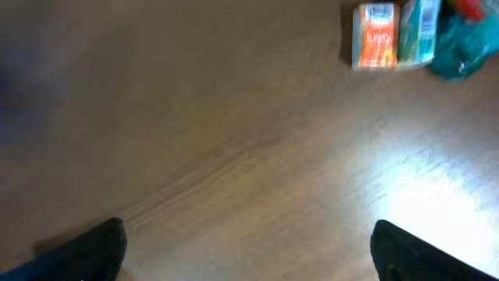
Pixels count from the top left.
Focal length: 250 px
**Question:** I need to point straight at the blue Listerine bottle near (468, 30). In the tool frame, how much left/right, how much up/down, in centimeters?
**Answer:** You'd move 27.4 cm to the right and 6.5 cm up.

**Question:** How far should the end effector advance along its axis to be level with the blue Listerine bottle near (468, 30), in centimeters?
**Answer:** Around 27.0 cm to go.

